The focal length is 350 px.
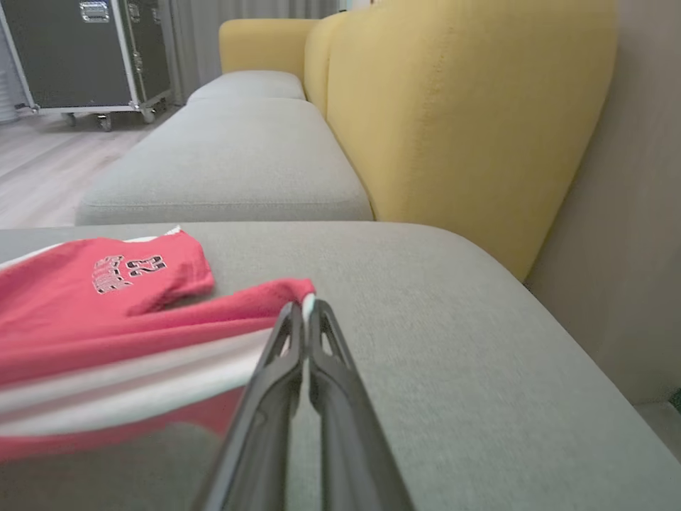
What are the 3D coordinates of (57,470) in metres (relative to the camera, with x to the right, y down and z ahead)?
(-0.163, 0.124, 0.173)

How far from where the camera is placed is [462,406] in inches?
9.67

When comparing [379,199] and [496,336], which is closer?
[496,336]

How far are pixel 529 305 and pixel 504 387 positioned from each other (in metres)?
0.143

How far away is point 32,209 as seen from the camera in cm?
128.8

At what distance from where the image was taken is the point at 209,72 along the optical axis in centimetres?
324.2

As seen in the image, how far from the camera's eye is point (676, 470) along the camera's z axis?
229 millimetres

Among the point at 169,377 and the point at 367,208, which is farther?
the point at 367,208

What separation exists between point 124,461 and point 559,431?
0.282m

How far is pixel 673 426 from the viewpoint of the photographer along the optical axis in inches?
26.93

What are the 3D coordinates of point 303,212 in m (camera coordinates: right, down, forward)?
(-0.068, -0.079, 0.652)

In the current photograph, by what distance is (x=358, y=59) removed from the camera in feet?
3.059

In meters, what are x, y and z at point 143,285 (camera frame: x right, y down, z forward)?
(-0.166, 0.025, 0.279)

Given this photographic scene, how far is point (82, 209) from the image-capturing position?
592 mm

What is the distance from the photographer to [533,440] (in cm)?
23.2

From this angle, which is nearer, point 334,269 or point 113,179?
point 334,269

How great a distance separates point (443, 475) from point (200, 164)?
2.223 feet

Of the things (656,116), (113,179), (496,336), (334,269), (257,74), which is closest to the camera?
(496,336)

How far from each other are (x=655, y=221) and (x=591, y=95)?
20.6 centimetres

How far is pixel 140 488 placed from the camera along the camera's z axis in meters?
0.173

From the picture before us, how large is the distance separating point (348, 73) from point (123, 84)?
6.378 ft

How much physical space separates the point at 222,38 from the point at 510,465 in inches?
116.37

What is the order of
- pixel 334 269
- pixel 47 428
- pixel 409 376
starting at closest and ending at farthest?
pixel 47 428 → pixel 409 376 → pixel 334 269
